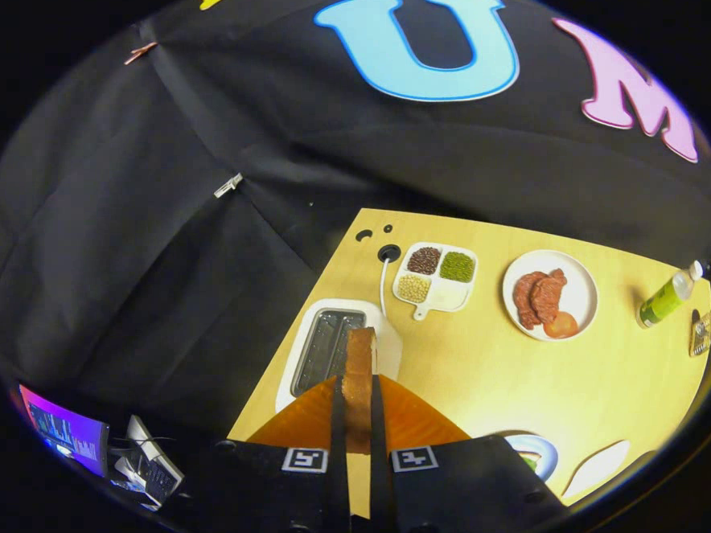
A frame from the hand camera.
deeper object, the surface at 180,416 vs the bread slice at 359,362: The surface at 180,416.
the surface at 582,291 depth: 374 mm.
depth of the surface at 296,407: 104 mm.
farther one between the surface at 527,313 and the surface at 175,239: The surface at 175,239.
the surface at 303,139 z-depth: 619 mm.
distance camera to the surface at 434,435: 78 mm.
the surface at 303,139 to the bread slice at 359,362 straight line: 675 mm.
